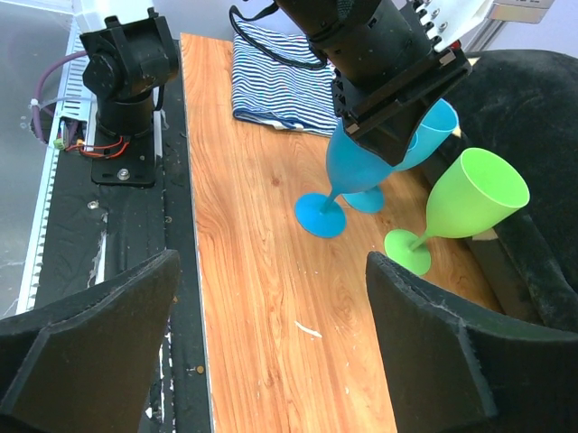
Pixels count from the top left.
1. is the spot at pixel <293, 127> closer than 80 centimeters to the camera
yes
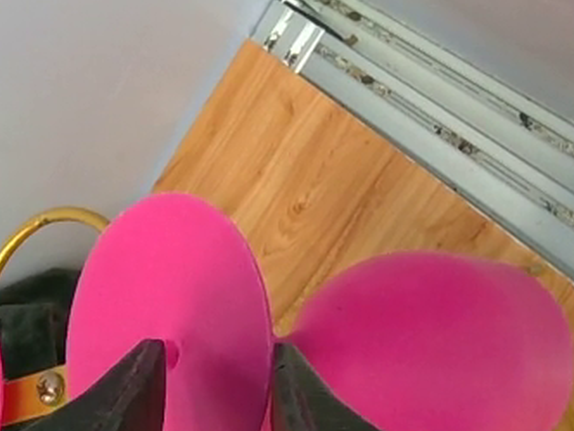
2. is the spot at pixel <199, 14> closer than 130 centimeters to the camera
yes
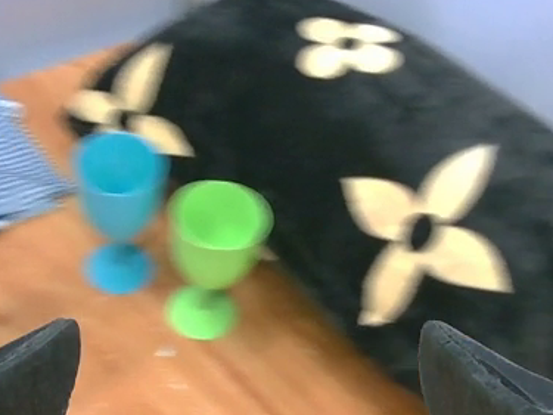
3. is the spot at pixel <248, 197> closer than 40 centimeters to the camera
no
